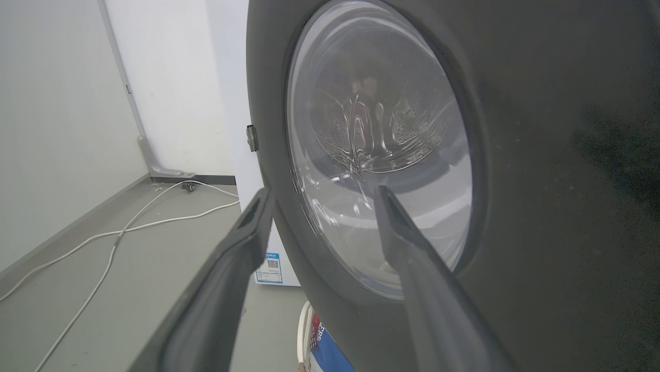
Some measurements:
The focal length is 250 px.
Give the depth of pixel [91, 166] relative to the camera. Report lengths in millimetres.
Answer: Approx. 917 mm
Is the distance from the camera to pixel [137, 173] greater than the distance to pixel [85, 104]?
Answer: Yes
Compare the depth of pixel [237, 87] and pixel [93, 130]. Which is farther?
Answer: Pixel [93, 130]
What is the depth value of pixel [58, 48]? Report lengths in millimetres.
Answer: Approx. 759 mm
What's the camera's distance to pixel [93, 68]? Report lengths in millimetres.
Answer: Approx. 882 mm
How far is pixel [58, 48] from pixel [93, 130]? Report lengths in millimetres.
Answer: Approx. 287 mm
